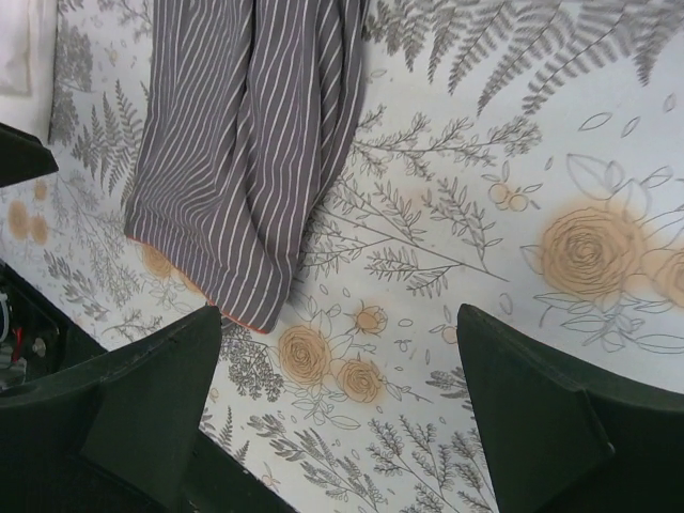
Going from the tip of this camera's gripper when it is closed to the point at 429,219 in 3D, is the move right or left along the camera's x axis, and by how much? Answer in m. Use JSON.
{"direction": "right", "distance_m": 0.047}

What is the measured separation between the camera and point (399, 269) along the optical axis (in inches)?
9.16

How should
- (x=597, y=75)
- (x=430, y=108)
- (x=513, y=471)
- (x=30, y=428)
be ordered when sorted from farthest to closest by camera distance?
1. (x=430, y=108)
2. (x=597, y=75)
3. (x=513, y=471)
4. (x=30, y=428)

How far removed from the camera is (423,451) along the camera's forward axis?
237 millimetres

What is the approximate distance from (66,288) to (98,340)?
2.52 inches

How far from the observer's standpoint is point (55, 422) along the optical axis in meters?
0.064

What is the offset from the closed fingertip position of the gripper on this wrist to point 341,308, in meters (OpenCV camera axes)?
(0.001, 0.009, 0.103)

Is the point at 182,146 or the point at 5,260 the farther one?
the point at 5,260

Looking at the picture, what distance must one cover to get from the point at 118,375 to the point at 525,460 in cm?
9.0

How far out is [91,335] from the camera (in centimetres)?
38.3

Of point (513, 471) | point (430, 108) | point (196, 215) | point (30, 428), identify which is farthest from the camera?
point (196, 215)

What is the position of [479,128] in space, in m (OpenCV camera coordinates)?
(0.067, -0.065, 0.205)

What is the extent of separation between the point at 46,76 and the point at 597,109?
42.7cm

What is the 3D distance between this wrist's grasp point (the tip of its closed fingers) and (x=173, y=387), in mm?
61

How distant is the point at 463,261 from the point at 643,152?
3.51 inches

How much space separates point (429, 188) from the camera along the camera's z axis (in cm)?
22.0

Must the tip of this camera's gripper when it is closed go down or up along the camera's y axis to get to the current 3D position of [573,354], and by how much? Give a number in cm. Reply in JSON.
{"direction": "down", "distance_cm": 2.4}

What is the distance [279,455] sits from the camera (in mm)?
290

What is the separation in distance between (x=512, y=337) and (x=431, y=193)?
0.123 m

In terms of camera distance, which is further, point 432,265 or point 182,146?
point 182,146

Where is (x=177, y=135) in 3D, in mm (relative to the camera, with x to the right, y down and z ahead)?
(-110, -85, 280)

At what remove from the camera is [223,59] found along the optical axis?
10.09 inches

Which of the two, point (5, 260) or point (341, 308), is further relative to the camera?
point (5, 260)

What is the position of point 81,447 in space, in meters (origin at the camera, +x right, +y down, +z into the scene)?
(-0.044, 0.031, 0.070)

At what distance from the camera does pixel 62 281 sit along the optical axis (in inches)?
15.63

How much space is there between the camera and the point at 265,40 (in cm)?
23.1

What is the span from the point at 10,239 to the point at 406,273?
17.29 inches
